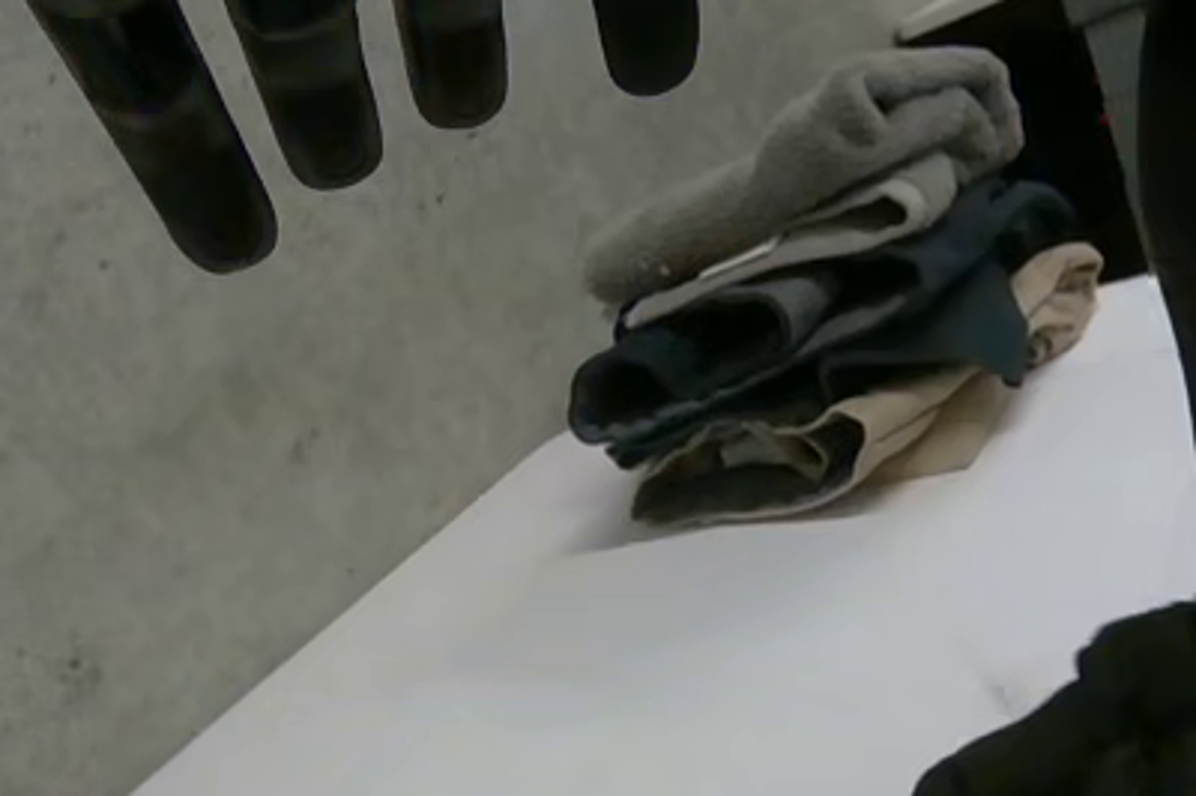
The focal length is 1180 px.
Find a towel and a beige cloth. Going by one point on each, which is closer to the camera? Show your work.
Towel: at (892, 109), depth ≈ 53.5 cm
Beige cloth: at (751, 468), depth ≈ 61.6 cm
Depths: 53.5 < 61.6
Closer: towel
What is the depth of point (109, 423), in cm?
68.1
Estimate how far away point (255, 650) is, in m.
0.74
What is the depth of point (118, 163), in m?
0.71
